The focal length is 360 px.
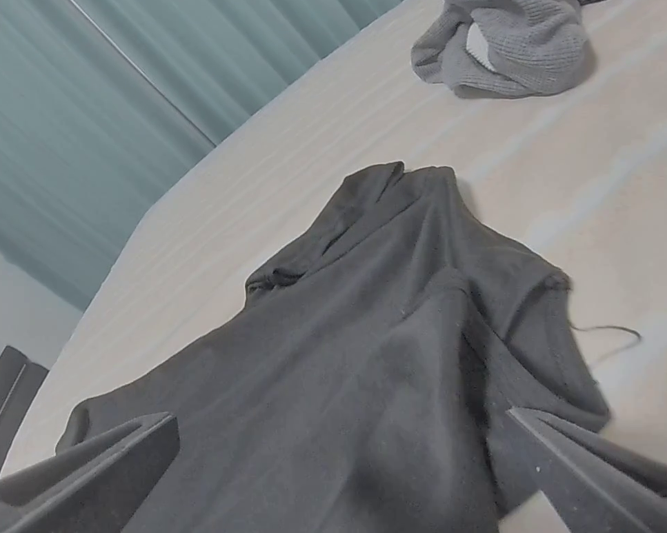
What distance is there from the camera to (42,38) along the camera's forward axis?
3.546ft

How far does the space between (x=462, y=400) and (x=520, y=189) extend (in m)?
0.13

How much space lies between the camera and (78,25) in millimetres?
1082

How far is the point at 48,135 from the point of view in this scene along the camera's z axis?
1.38m

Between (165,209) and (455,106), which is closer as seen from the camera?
(455,106)

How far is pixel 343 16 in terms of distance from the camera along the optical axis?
1.19m

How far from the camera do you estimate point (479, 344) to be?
0.14 meters

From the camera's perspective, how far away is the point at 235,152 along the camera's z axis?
2.781ft

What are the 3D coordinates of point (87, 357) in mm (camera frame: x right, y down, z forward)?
(-460, 176, 582)

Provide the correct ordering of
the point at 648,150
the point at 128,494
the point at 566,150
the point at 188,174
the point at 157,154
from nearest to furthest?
1. the point at 128,494
2. the point at 648,150
3. the point at 566,150
4. the point at 188,174
5. the point at 157,154

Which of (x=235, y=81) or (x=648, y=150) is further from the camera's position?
(x=235, y=81)

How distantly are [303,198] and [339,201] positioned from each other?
0.11m

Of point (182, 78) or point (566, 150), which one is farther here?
point (182, 78)

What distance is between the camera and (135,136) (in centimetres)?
143.8

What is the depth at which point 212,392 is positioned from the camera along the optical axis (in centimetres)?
24.8

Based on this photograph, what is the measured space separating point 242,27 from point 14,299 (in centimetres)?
213.7

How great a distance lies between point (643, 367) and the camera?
100 millimetres

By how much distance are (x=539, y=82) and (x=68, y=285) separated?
264.2 centimetres

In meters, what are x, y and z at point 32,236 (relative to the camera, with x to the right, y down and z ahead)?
(-1.820, -0.151, 1.753)

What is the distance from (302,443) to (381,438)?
0.05m

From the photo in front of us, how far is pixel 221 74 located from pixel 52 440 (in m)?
1.36

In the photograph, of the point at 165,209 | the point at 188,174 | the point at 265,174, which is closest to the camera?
the point at 265,174

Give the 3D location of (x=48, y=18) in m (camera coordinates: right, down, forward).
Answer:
(-1.205, -1.018, 1.032)
